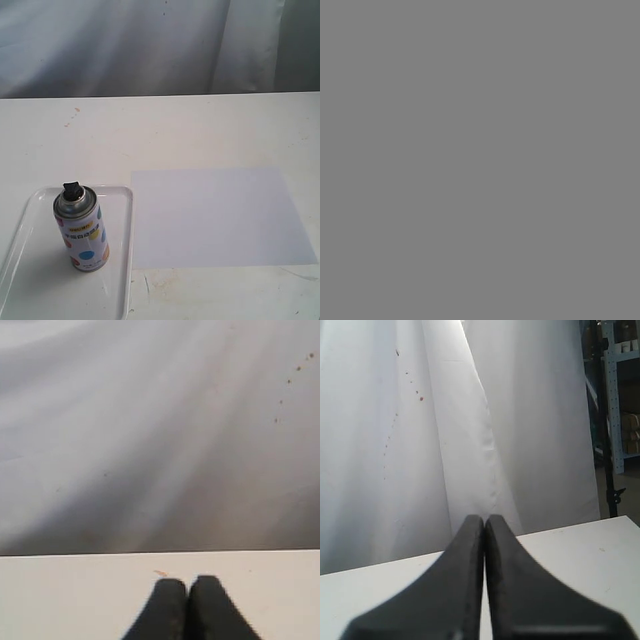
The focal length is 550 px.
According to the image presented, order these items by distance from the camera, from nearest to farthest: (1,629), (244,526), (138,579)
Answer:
(1,629)
(138,579)
(244,526)

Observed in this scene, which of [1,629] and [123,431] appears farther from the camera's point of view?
[123,431]

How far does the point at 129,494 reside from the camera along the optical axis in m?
0.880

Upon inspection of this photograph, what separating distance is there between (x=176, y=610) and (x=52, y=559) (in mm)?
635

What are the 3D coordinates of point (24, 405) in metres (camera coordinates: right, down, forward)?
(-0.195, -0.107, 0.816)

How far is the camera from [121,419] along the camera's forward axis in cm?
83.1

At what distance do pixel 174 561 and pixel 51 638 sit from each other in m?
0.207

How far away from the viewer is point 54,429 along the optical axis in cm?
83.2

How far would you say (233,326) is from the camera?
806mm

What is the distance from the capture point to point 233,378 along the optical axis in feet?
2.733

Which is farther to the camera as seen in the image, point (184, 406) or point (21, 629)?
point (184, 406)

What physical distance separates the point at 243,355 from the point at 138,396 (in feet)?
0.548

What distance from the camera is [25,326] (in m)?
0.777

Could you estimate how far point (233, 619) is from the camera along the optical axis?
9.6cm

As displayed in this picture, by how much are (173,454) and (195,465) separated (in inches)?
1.51

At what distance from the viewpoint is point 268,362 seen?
2.737 ft

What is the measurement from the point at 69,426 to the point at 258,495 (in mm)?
327

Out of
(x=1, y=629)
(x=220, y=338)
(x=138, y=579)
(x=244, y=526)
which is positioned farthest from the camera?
(x=244, y=526)

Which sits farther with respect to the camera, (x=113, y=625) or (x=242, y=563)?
(x=242, y=563)

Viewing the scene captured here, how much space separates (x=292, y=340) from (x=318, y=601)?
0.396 meters

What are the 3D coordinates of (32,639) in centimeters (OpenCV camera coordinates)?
(-12.7, 15.9, 55.9)

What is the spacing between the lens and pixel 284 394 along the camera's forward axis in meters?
0.858

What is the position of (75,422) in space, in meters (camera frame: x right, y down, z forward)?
(-0.125, -0.085, 0.830)
